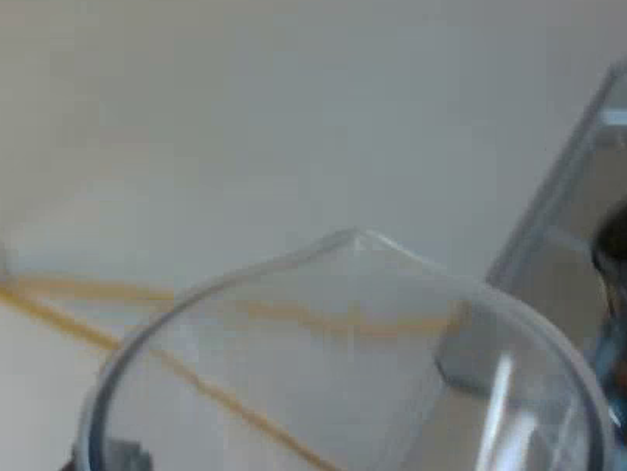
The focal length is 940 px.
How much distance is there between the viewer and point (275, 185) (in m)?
1.037

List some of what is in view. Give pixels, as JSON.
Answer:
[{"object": "clear measuring glass", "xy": [345, 431]}]

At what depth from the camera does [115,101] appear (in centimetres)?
97.3

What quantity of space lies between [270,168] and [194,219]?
102 mm

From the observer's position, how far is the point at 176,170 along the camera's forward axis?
0.993 m

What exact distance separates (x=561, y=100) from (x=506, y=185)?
0.382 feet

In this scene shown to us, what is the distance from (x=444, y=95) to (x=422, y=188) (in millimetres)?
109

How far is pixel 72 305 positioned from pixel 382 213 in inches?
14.20

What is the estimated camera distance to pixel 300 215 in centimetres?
105.2

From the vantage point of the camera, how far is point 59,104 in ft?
3.157

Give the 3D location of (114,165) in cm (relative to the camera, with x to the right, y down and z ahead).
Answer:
(-20.5, -7.1, 97.4)

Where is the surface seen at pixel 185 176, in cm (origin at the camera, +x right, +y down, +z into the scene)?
(-13.5, -6.2, 99.6)

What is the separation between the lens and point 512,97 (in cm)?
111.3

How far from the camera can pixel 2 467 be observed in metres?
0.972

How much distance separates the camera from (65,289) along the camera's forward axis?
38.08 inches
